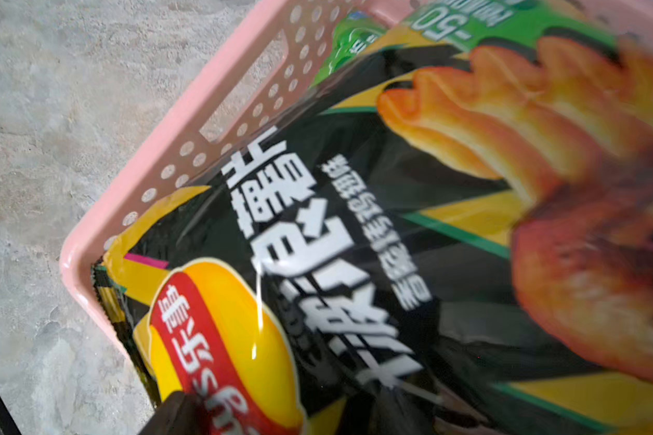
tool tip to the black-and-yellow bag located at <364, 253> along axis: 0.009 metres
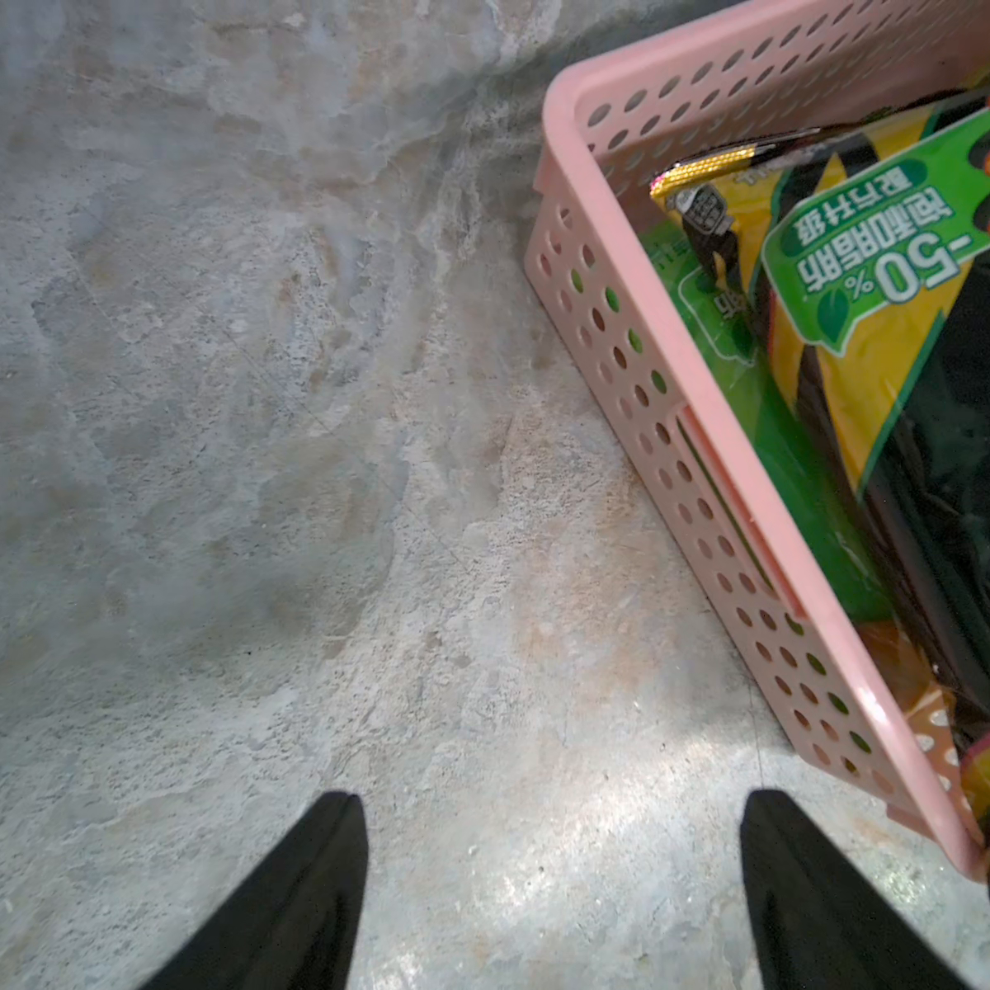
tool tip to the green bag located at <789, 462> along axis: 0.110 metres
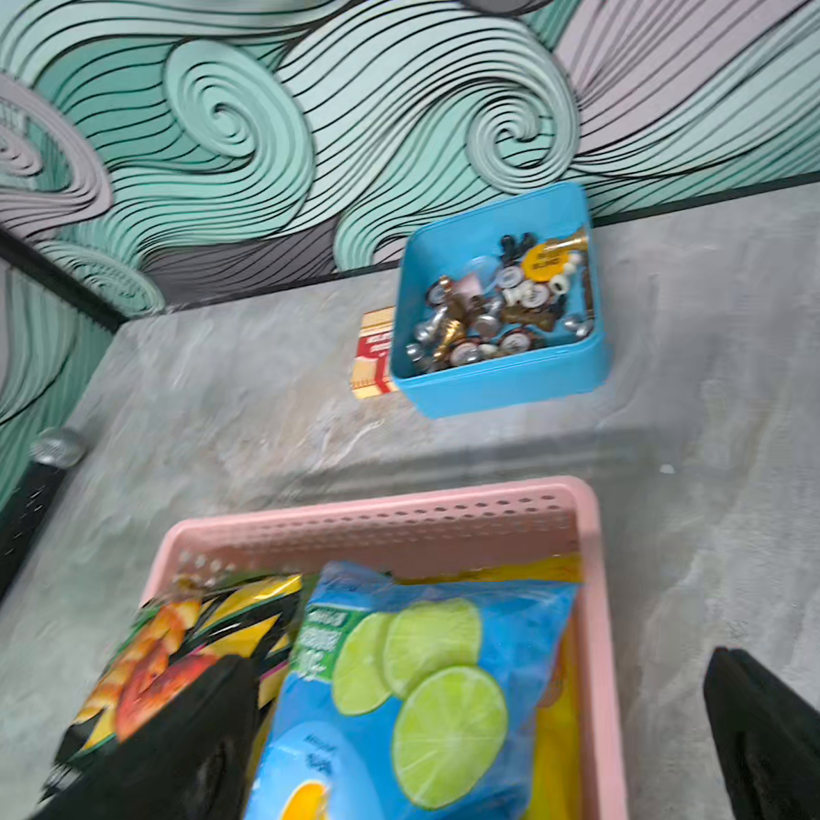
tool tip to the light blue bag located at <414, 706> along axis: 0.058 metres
